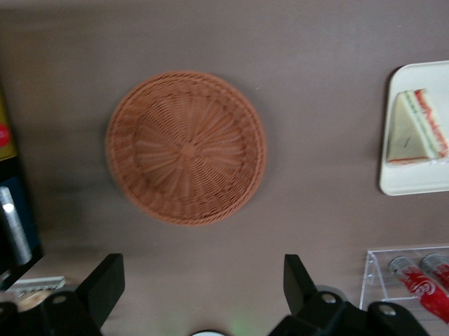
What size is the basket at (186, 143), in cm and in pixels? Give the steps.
Real size ≈ 28.9 cm
Opposite edges: (131, 92), (243, 204)
Size in the image = √((243 − 131)² + (204 − 92)²) = 158 px
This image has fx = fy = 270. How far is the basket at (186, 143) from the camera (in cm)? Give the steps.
Depth = focal length × real size ÷ size in the image = 270 × 28.9 ÷ 158 = 49.4 cm
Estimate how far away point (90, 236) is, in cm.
61.8
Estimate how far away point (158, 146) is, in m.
0.539
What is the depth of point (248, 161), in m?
0.529
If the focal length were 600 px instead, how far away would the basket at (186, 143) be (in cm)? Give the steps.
Depth = focal length × real size ÷ size in the image = 600 × 28.9 ÷ 158 = 109.7 cm
